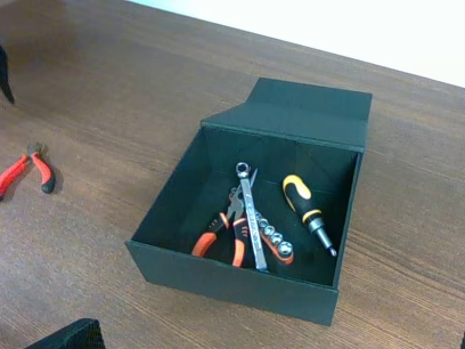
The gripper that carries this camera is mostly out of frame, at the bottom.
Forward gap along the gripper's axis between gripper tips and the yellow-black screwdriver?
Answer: It's 340 millimetres.
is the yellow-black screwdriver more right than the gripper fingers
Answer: Yes
